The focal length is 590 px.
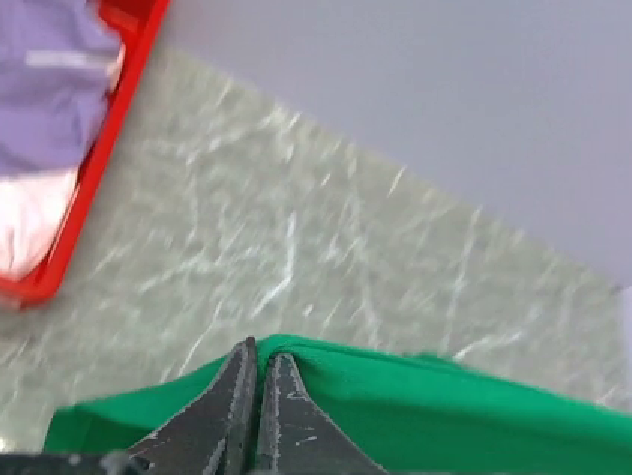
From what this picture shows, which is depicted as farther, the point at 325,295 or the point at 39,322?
the point at 325,295

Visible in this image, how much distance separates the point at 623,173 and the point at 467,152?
224mm

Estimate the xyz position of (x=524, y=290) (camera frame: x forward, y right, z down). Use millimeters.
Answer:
(915, 321, 83)

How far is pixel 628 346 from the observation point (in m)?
1.021

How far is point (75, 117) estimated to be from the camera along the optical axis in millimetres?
595

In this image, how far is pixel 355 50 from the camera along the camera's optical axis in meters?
0.749

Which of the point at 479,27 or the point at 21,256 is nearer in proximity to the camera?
the point at 21,256

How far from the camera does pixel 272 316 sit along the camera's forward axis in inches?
25.55

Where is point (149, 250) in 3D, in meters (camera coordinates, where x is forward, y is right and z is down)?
(0.607, -0.174, 0.014)

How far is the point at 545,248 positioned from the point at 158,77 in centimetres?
67.3

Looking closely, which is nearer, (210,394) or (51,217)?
(210,394)

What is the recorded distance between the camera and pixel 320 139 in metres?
0.827

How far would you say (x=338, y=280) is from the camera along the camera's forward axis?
725 mm

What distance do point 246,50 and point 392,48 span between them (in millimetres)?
182

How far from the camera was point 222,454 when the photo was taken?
0.259 feet

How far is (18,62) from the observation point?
0.575m

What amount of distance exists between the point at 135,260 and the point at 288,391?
20.35 inches

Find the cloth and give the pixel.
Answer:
[487,421]
